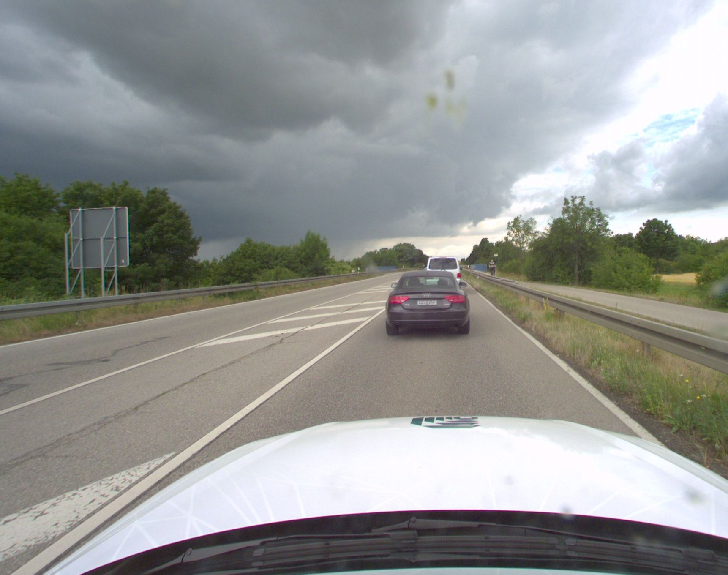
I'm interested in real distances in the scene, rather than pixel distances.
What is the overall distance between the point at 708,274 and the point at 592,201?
13651mm

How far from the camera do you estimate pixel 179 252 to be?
3246 centimetres

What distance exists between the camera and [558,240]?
24868mm

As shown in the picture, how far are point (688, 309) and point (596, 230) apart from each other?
13.8 metres

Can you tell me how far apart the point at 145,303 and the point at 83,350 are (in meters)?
7.06

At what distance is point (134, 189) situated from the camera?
3227 centimetres

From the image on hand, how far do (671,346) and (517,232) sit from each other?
39432 millimetres

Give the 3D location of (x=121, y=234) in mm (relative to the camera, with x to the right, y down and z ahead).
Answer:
(-8025, -1868, 15752)

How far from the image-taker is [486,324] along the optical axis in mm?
10046

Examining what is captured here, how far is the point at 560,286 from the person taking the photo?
24.7 m

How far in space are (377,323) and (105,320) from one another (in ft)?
25.1

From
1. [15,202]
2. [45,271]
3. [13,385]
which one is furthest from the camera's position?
[15,202]

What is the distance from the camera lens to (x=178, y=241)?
31.4 metres

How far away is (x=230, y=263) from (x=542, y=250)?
28.8m

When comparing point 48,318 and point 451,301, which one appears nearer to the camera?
point 451,301

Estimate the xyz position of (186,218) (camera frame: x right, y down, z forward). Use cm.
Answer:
(-1246, -509, 3250)

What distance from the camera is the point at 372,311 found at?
1397 centimetres

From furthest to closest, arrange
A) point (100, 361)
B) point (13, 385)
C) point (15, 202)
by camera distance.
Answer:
point (15, 202) → point (100, 361) → point (13, 385)

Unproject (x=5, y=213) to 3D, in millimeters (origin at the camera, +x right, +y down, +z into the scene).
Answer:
(-17064, -3663, 23497)

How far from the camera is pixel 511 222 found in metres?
41.5

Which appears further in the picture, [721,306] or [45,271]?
[45,271]

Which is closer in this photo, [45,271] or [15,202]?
[45,271]

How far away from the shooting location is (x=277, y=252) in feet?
133
